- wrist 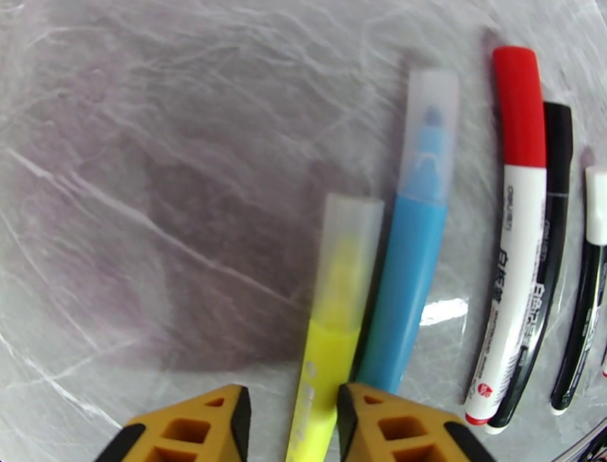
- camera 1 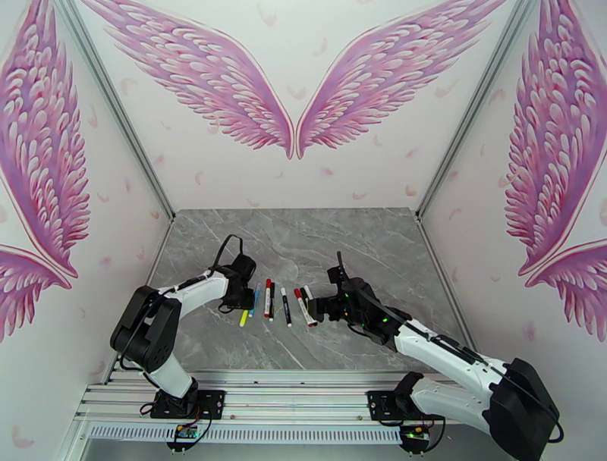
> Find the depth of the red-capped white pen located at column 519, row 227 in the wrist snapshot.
3.1 in
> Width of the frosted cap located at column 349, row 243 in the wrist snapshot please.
0.6 in
